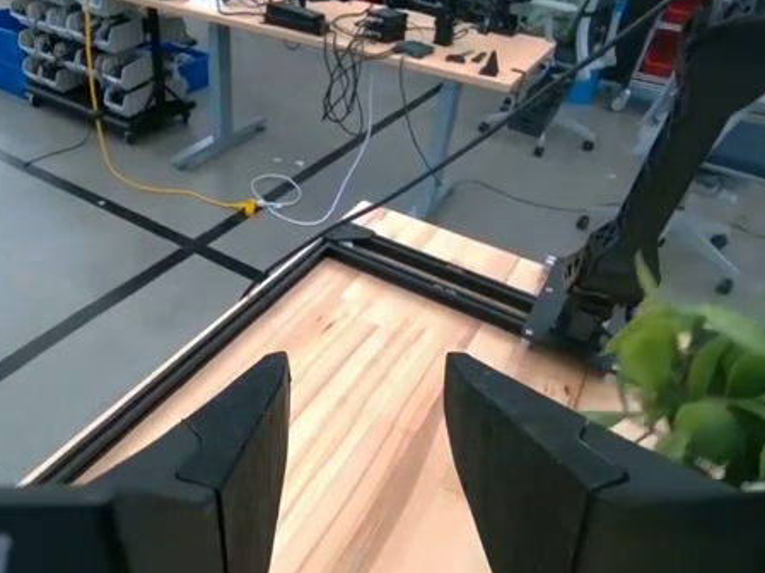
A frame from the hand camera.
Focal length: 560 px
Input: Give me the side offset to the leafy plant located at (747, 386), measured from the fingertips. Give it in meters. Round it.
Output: 0.14 m to the right
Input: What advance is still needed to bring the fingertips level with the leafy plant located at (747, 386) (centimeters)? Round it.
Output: 7 cm
